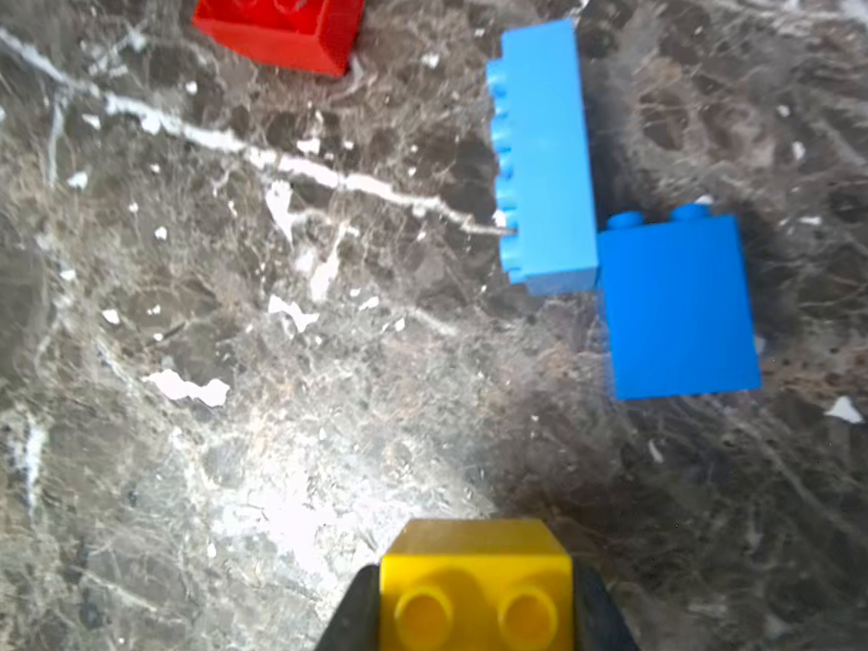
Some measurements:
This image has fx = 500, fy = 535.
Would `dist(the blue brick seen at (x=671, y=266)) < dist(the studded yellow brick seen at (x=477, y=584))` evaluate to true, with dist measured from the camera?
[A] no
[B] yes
A
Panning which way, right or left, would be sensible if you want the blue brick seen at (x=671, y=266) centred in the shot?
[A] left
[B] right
B
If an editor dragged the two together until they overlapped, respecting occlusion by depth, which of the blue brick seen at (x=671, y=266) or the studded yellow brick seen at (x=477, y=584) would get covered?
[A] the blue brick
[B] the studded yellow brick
A
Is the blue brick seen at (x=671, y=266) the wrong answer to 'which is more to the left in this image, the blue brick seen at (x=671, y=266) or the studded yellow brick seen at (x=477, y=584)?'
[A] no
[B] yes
B
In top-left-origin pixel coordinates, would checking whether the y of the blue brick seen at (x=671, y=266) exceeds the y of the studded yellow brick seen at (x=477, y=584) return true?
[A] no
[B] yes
A
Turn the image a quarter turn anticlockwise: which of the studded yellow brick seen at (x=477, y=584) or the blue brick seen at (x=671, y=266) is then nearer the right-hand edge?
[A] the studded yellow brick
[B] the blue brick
A
